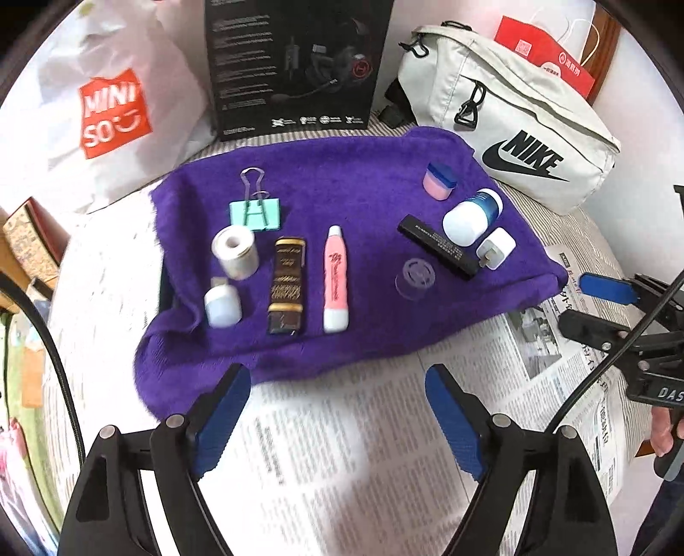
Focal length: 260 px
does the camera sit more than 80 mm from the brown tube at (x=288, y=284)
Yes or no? yes
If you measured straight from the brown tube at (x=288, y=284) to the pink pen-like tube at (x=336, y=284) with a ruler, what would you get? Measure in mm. around 33 mm
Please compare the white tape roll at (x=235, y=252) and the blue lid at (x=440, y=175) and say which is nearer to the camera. the white tape roll
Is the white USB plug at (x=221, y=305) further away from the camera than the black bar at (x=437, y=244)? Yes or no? no
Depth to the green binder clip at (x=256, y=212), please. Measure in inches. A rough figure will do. around 8 in
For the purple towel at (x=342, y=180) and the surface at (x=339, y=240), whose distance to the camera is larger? the purple towel at (x=342, y=180)
